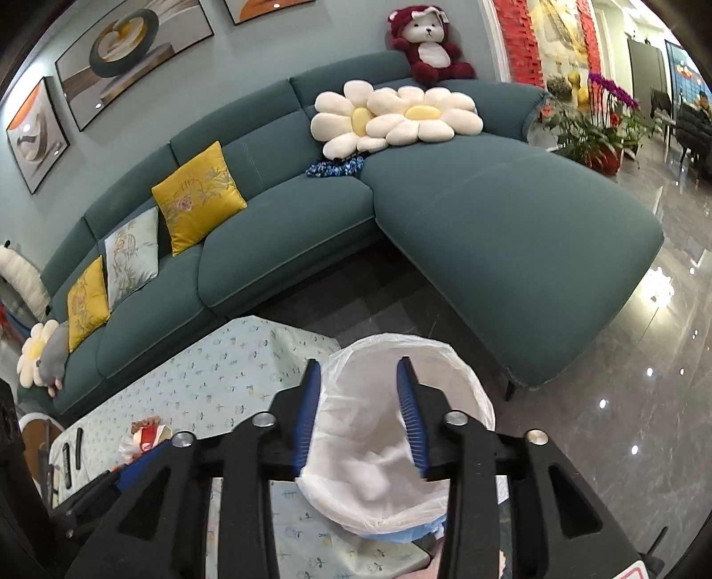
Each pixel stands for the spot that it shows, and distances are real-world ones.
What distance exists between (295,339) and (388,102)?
47.25 inches

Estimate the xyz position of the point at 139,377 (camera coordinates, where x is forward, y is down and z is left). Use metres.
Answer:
(0.888, 0.340, 0.953)

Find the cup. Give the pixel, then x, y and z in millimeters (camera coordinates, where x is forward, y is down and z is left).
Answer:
(151, 439), at (373, 272, 400)

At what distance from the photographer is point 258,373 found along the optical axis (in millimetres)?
456

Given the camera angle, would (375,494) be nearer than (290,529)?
No

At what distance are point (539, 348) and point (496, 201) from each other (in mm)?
398

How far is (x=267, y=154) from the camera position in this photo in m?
1.189

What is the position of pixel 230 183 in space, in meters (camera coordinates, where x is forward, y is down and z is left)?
(1.085, -0.526, 0.578)

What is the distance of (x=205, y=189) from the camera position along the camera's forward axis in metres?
1.037

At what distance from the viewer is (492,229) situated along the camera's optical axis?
1.857 feet

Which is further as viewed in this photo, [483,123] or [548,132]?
[548,132]

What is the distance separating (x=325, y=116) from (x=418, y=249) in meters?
0.927

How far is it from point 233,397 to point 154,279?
3.013 feet

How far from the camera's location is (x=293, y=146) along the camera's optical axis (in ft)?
3.958

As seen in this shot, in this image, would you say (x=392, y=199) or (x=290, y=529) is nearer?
(x=290, y=529)

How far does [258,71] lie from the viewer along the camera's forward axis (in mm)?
1069

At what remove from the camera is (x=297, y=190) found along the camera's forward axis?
3.404 feet

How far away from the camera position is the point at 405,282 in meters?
1.133
